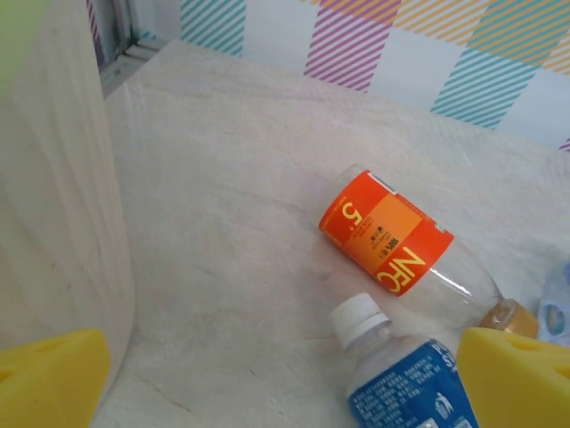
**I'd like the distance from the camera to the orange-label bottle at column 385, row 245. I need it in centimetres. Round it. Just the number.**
23

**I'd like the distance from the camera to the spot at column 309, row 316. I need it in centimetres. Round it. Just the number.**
24

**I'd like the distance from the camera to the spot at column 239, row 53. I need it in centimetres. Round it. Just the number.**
47

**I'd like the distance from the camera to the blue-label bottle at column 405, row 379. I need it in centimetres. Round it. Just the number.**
16

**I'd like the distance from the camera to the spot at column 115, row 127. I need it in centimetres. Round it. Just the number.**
33

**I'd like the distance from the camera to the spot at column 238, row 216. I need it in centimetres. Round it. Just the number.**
29

